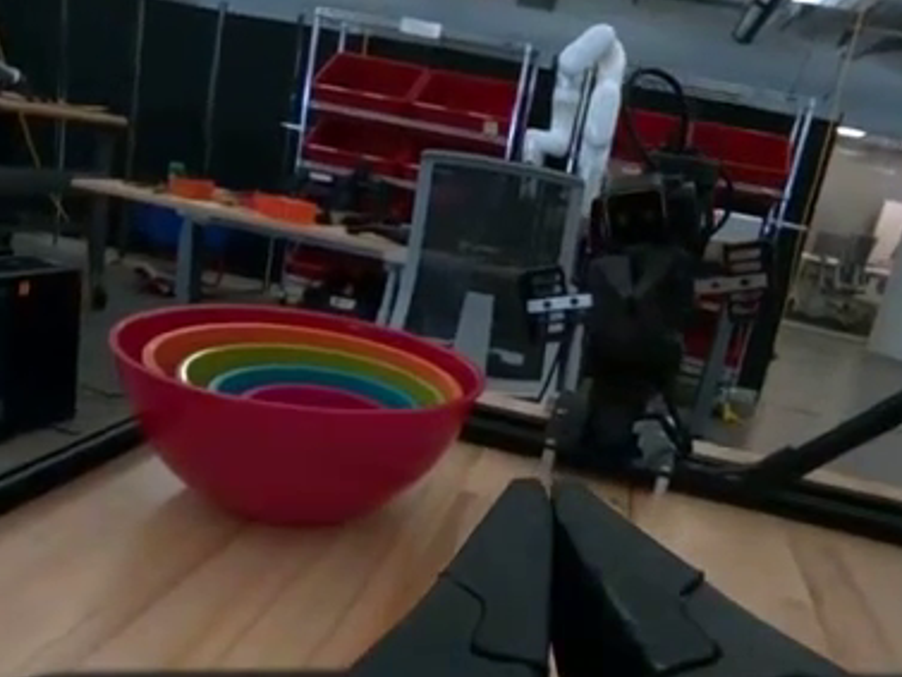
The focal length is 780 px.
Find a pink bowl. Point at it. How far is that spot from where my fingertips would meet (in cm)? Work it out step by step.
Where the fingertips would meet: at (566, 522), depth ~ 11.0 cm
Pink bowl: at (293, 465), depth ~ 46.5 cm
Ahead = object depth - fingertip depth = 46.5 - 11.0 = 35.5 cm
Right of the fingertips ~ -13.1 cm
Down from the fingertips ~ 2.8 cm
Distance = sqrt(ahead**2 + right**2 + down**2) = sqrt(35.5**2 + (-13.1)**2 + 2.8**2) = 37.9 cm
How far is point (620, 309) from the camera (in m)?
0.567
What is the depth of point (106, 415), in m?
2.625
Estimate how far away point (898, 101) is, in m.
4.455
